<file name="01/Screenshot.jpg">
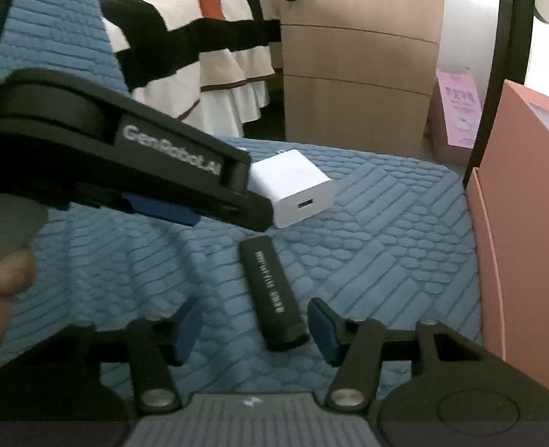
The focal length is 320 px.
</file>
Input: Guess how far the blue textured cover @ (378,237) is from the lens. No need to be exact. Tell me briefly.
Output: Close to 23 cm.
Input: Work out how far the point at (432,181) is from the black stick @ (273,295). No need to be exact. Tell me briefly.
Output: Straight line: 18 cm.
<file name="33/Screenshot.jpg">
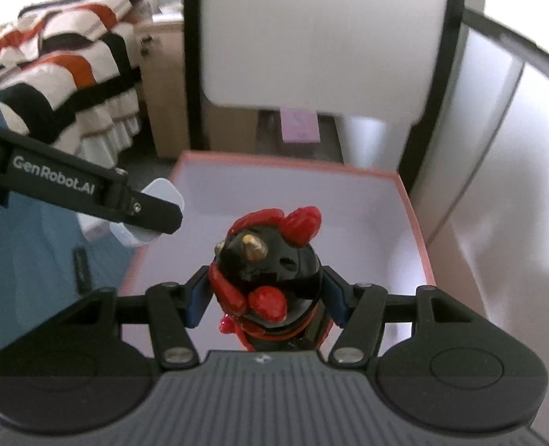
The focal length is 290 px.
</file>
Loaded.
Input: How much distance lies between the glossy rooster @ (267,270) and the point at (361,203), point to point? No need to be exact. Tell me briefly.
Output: My estimate is 34 cm.
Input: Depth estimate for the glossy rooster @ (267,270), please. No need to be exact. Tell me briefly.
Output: I'd estimate 11 cm.
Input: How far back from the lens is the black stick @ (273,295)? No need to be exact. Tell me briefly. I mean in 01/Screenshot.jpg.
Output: I'd estimate 19 cm.
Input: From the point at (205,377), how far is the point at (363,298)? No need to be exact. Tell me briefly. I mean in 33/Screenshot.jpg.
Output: Just about 6 cm.
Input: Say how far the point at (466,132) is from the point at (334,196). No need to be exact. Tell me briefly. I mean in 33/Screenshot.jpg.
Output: Around 21 cm, point to point.
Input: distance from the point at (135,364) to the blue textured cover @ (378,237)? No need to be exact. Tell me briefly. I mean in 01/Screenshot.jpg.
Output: Just about 19 cm.
